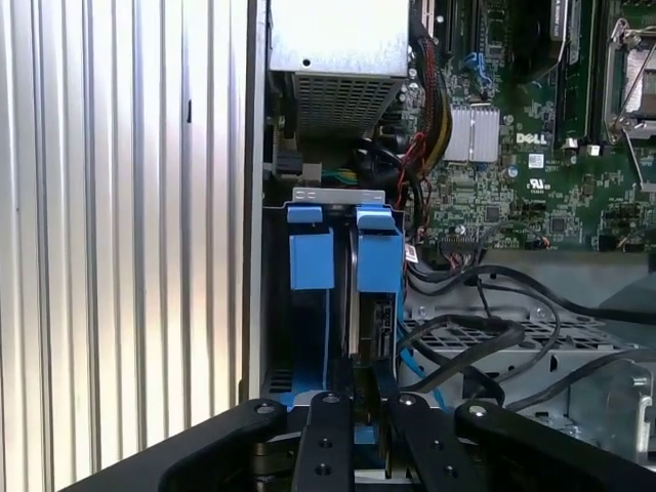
Of the disk at (375,313) and the motherboard at (533,196), the lower depth value goes to the disk.
The point at (399,228) has a depth from the camera of 196 mm.
From where the picture was taken, the point at (49,173) is about 336 mm away.
The Euclidean distance from the point at (576,32) to the disk at (375,313) measures 296 mm.
Judging by eye, the point at (576,32) is 318 mm from the camera.
Straight-line distance, the motherboard at (533,196) to the point at (65,175): 393 mm.
Measured from the camera, the point at (320,106) is 228 mm away.
Measured from the camera, the point at (525,158) is 337 mm away.
